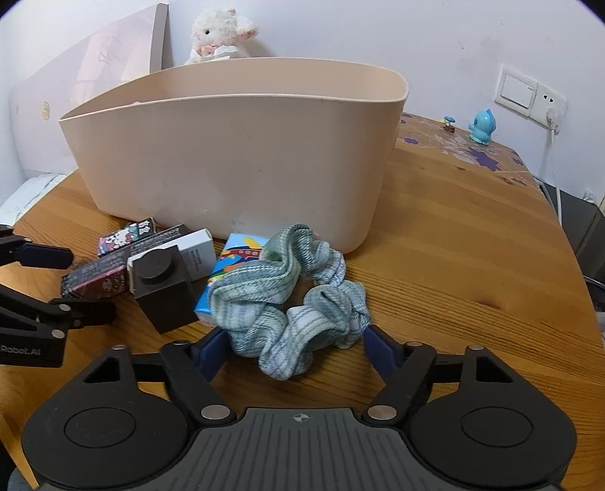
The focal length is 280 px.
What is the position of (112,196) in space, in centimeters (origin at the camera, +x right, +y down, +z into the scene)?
(-16.7, -6.3, 20.5)

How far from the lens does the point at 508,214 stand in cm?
26.9

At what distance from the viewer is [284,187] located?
15.6cm

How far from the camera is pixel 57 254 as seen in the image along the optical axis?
0.174m

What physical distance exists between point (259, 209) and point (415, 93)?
506 mm

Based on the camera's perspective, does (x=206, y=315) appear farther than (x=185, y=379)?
Yes

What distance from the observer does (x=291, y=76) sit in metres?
0.269

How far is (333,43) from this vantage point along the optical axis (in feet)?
1.464

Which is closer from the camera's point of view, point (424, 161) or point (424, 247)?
point (424, 247)

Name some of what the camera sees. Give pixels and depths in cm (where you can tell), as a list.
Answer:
- wall socket (550, 103)
- plush lamb (223, 34): 40.5 cm
- small blue figurine (482, 126): 40.1 cm
- black block (163, 286): 14.2 cm
- beige plastic bin (235, 159): 14.6 cm
- blue cartoon pack (236, 260)

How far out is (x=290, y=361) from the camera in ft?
0.381

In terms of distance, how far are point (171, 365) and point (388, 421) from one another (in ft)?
0.211

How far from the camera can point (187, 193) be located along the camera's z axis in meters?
0.176

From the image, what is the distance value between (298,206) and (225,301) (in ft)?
0.243

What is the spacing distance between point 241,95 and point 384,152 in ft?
0.273

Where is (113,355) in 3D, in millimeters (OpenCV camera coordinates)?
(-62, 29, 75)

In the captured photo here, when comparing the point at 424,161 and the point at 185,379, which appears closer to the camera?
the point at 185,379

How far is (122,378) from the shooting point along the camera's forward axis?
0.064m
